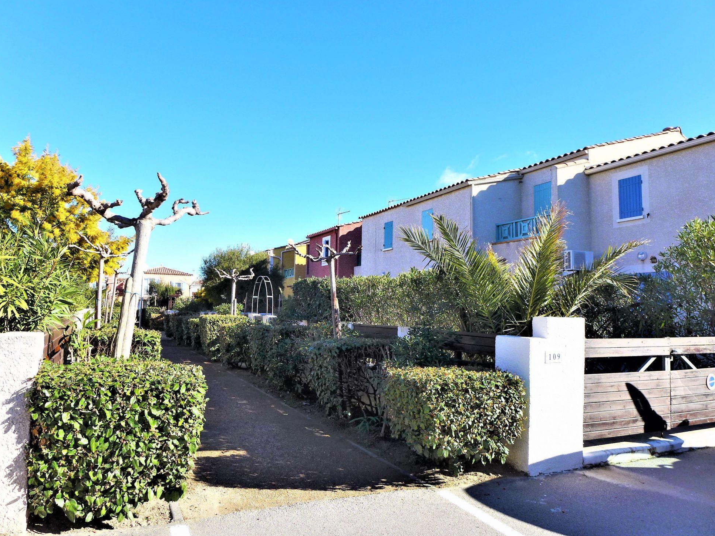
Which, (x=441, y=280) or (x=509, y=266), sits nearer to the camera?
(x=509, y=266)

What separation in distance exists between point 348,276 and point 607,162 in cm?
1881

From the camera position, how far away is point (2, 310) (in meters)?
4.24

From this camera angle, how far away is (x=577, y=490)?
186 inches

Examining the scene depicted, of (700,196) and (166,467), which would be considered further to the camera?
(700,196)

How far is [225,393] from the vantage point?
9454mm

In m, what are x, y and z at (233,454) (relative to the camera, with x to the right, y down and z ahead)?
(-1.48, 2.23, 5.81)

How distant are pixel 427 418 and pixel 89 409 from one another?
112 inches

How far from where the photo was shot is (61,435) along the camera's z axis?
3.53 metres

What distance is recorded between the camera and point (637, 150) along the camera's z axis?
663 inches

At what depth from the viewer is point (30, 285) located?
14.7 feet

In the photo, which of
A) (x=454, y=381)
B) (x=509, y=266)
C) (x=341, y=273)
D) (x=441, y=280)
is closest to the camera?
(x=454, y=381)

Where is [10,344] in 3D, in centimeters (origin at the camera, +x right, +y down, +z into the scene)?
(-258, 57, 363)

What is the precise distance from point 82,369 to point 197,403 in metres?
0.96

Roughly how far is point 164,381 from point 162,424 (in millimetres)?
332

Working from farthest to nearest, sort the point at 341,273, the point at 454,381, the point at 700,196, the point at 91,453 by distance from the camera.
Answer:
the point at 341,273
the point at 700,196
the point at 454,381
the point at 91,453

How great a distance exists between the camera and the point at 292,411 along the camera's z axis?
8061 millimetres

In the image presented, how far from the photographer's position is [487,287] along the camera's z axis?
6.43 m

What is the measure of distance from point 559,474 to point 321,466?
259cm

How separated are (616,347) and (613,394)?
557 millimetres

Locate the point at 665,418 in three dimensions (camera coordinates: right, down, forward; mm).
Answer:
(3860, 1886, 6009)

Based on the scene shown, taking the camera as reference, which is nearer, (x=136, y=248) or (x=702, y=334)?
(x=136, y=248)

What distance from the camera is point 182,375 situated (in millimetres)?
4038
